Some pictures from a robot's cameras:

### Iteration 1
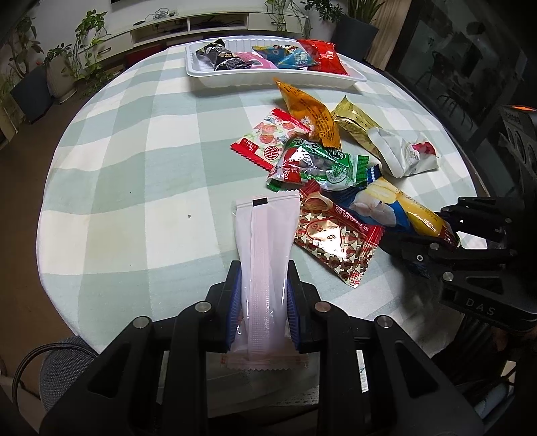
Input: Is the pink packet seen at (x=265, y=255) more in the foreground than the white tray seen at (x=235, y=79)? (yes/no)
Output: yes
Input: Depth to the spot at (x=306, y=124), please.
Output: Roughly 0.212 m from the viewpoint.
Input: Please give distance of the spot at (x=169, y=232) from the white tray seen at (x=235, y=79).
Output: They're about 0.221 m apart.

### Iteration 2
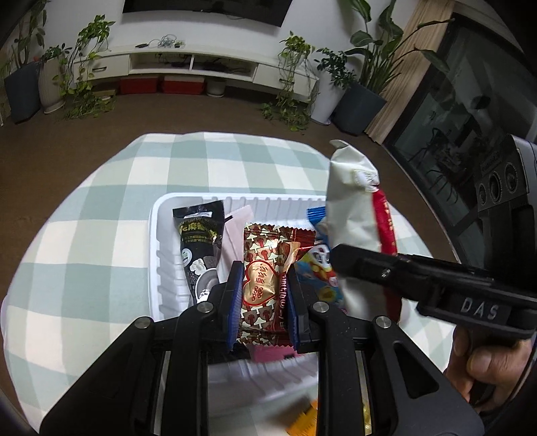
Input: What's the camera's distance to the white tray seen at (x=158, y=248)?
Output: It's 0.172 m away.
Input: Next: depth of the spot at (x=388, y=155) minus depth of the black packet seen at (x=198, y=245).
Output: The gap is 2.184 m.
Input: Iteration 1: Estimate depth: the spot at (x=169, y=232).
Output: Roughly 0.150 m.
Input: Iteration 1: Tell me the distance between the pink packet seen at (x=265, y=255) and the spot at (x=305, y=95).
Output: ~0.198 m
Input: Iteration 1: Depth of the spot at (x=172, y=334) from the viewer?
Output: Roughly 0.062 m.
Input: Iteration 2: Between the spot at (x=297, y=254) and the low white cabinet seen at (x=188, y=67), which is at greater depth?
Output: It would be the low white cabinet seen at (x=188, y=67).
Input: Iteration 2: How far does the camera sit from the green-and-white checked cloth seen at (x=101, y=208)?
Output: About 0.200 m.
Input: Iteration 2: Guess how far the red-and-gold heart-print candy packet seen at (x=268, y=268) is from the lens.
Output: I'd say 0.116 m.
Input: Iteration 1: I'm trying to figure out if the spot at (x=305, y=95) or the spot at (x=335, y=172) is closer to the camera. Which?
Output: The spot at (x=335, y=172), it seems.
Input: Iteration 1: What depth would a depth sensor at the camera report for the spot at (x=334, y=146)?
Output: Estimated at 0.189 m.
